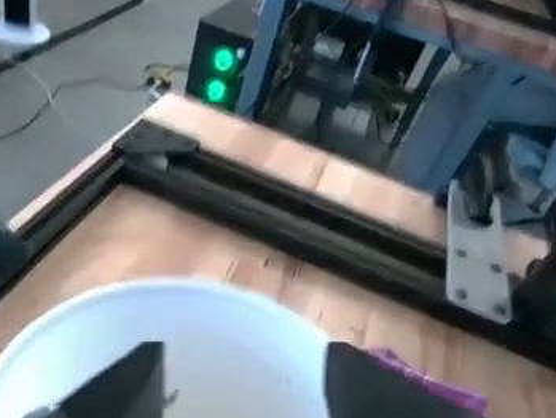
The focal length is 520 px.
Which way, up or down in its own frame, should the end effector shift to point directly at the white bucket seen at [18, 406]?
Down.
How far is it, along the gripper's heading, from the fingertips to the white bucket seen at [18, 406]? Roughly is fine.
Approx. 6 centimeters.
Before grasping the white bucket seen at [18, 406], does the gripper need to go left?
Yep
